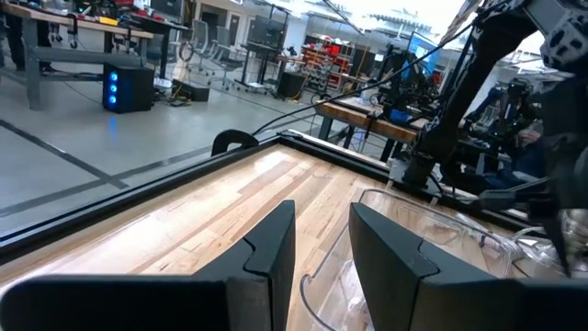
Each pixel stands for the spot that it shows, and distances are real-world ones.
**What is the distance between the point at (x=409, y=280) and the point at (x=4, y=151), measured point to point?**
3.23 m

**What is the distance between the point at (x=11, y=187) and the point at (x=65, y=19), measured point to point?**
1.37 m

**What is the distance between the point at (x=28, y=183) and the point at (x=314, y=78), measured point to point?**
3.93 m

**Range to the point at (x=65, y=19)?**
2.35 m

**Verify: the point at (x=409, y=280) has smaller depth from the camera than the point at (x=314, y=78). Yes or no?**
yes

**Which is farther out, the point at (x=105, y=141) or the point at (x=28, y=183)?**
the point at (x=105, y=141)

